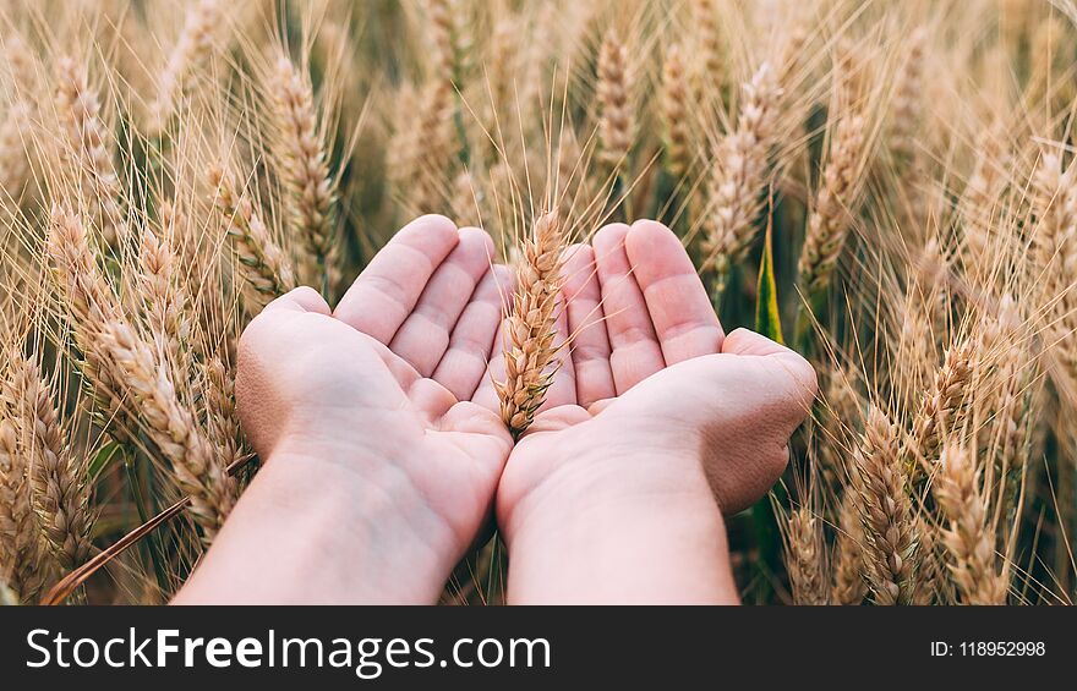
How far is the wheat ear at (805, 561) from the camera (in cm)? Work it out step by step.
Edges: (802, 506), (811, 605)
Real span ≈ 3.0 cm
Apparent span = √((811 − 802)² + (605 − 506)²) = 99 px
Focal length ≈ 1900 px
Depth = focal length × real span / apparent span = 1900 × 3.0 / 99 = 57.6 cm
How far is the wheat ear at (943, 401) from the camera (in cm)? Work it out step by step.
Edges: (975, 343), (911, 468)
Real span ≈ 4.0 cm
Apparent span = √((975 − 911)² + (468 − 343)²) = 140 px
Depth = focal length × real span / apparent span = 1900 × 4.0 / 140 = 54.3 cm
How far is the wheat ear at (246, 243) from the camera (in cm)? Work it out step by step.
Edges: (215, 164), (271, 301)
Real span ≈ 4.6 cm
Apparent span = √((271 − 215)² + (301 − 164)²) = 148 px
Depth = focal length × real span / apparent span = 1900 × 4.6 / 148 = 59.1 cm
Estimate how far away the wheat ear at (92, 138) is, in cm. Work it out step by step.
Edges: (64, 54), (114, 244)
Real span ≈ 6.0 cm
Apparent span = √((114 − 64)² + (244 − 54)²) = 196 px
Depth = focal length × real span / apparent span = 1900 × 6.0 / 196 = 58.2 cm
